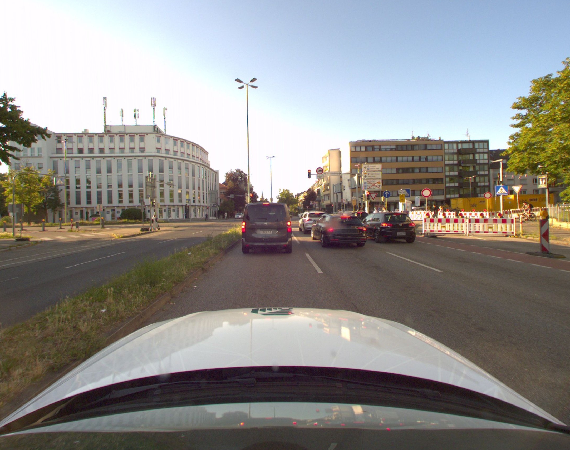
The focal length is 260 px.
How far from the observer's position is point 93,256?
380 inches

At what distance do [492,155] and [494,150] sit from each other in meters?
3.34

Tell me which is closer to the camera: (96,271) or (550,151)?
(96,271)

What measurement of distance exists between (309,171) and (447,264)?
19384 mm

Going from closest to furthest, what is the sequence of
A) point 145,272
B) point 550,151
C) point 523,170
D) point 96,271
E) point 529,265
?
point 145,272 < point 96,271 < point 529,265 < point 550,151 < point 523,170

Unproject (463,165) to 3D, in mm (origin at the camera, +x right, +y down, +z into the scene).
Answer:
(44311, -14806, 66256)

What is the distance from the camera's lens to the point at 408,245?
11.4 meters

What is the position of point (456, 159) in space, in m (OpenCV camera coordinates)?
(42.35, -16.31, 65.83)

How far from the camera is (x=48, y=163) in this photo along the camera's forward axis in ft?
180

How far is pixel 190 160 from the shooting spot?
65803 mm

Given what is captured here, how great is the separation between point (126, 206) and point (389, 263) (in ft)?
214

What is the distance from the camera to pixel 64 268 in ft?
24.9

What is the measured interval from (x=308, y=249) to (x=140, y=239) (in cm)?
1261

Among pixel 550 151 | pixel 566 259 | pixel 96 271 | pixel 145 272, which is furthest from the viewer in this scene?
pixel 550 151

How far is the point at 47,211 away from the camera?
54.7 meters

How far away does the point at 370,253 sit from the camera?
9.38 meters

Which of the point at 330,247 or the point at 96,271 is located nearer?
the point at 96,271

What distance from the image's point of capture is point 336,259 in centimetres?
829

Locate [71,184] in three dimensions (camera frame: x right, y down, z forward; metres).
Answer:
(-50.06, -9.36, 56.09)

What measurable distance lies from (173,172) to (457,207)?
59.5 metres

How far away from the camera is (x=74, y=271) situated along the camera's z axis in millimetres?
7070

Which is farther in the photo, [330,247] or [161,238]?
[161,238]

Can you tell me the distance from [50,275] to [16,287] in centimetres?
110
